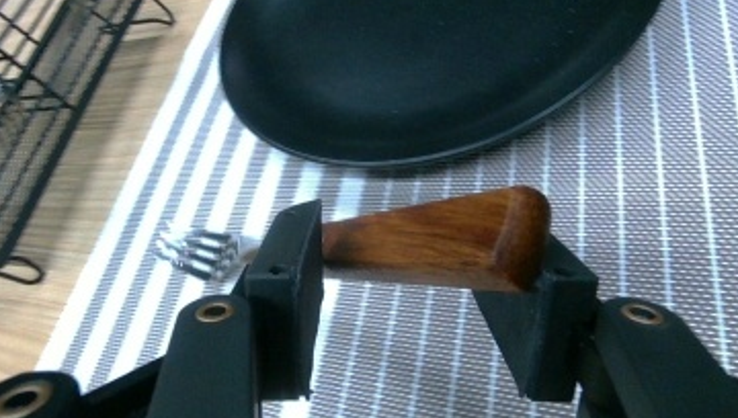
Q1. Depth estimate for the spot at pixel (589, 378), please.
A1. 0.073 meters.

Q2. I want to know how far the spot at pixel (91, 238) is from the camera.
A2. 0.244 meters.

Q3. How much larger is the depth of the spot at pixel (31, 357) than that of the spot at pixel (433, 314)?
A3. 0.054 meters.

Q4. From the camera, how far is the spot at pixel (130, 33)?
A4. 0.339 meters.

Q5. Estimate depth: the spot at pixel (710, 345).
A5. 0.134 meters.

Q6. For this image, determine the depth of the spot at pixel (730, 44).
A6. 0.176 meters.

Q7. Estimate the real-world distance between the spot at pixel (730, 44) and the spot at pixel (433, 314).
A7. 0.155 meters.

